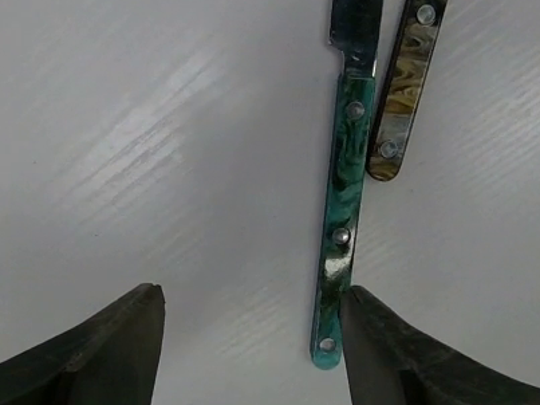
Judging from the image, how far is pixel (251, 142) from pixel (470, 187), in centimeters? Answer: about 8.3 centimeters
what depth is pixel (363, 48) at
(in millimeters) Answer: about 180 millimeters
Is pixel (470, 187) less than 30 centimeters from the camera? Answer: yes
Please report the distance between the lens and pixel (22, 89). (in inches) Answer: about 7.3 inches
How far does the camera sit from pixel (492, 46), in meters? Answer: about 0.183 meters
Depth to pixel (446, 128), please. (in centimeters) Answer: about 18.9 centimeters
